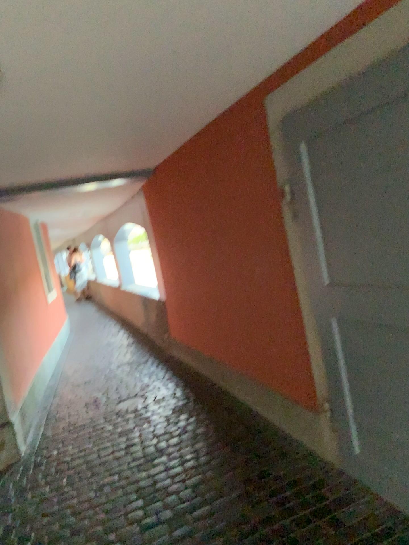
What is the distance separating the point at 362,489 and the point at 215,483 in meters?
0.79

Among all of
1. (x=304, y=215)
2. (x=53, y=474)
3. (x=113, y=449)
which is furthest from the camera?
(x=113, y=449)

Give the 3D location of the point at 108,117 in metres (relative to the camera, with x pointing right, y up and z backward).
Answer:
(-0.50, 0.79, -2.40)

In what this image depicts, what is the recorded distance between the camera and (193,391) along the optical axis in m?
3.94

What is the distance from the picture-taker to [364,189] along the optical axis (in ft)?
5.97

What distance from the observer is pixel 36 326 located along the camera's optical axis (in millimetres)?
4840

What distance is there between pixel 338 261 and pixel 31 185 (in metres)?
2.82

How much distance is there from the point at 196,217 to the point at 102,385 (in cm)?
207

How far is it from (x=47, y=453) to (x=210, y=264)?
184 centimetres

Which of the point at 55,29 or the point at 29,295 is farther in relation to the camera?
the point at 29,295

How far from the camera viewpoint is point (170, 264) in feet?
15.2

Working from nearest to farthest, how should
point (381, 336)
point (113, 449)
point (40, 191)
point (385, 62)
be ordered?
point (385, 62) < point (381, 336) < point (113, 449) < point (40, 191)

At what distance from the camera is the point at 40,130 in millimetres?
2377

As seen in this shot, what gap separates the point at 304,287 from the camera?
237 centimetres

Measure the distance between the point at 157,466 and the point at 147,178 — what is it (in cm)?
286

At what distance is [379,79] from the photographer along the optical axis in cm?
162

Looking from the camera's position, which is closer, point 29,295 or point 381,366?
point 381,366

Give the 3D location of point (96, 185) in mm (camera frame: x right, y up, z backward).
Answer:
(-1041, 787, -4375)

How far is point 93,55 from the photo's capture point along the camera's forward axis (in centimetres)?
162

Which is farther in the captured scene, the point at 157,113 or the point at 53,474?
the point at 53,474

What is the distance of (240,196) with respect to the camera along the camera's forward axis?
287 cm

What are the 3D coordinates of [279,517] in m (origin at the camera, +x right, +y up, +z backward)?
(0.36, -1.21, -2.18)

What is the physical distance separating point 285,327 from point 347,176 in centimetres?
110
